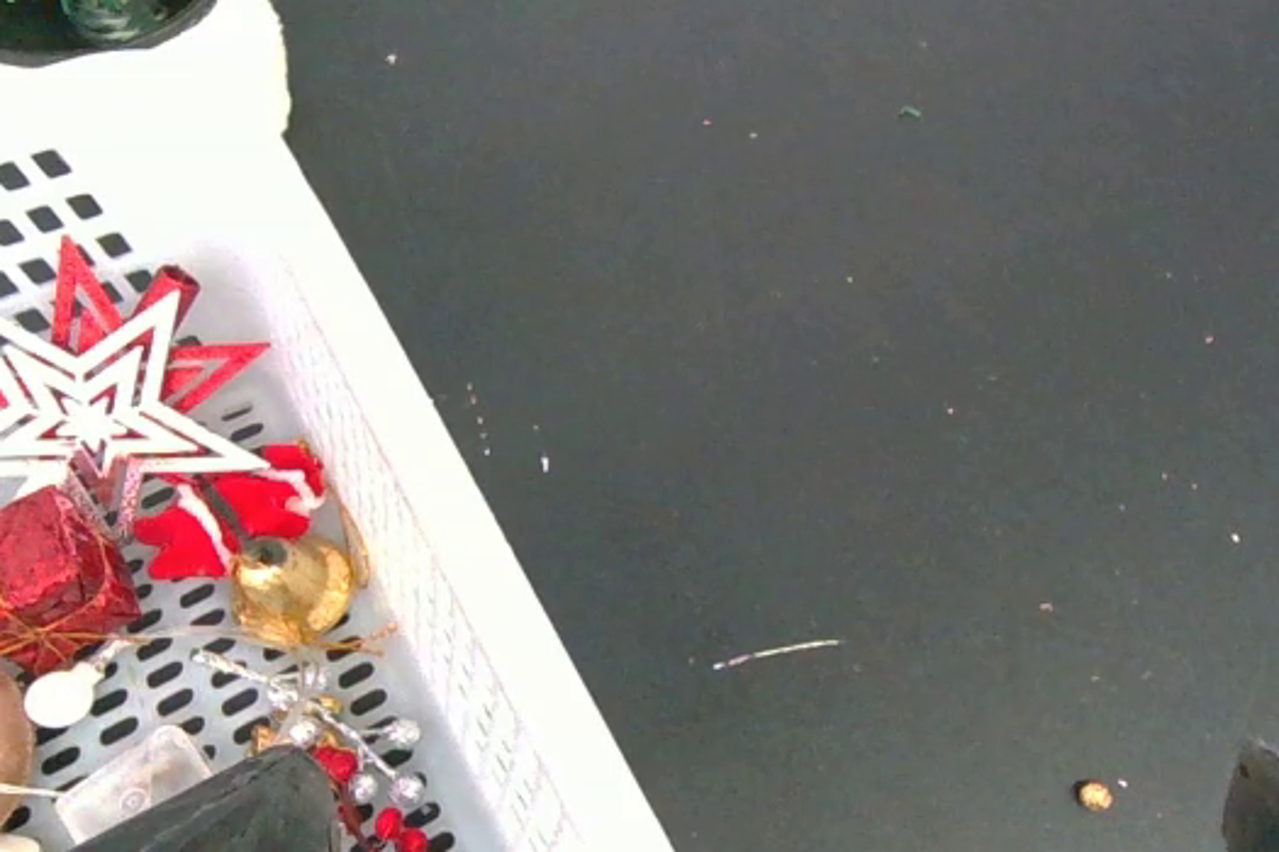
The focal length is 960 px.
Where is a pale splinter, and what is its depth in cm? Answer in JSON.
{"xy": [778, 653], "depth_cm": 30.5}
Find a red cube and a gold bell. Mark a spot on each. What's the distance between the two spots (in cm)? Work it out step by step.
Red cube: pixel (52, 573), depth ≈ 25.5 cm
Gold bell: pixel (293, 590), depth ≈ 27.5 cm
Offset across the image ≈ 5.5 cm
Depth offset = 27.5 − 25.5 = 2.0 cm
Distance = √(offset across the image² + depth offset²) = √(5.5² + 2.0²) = 5.9 cm
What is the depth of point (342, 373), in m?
0.233
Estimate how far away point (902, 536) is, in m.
0.326
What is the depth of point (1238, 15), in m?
0.457
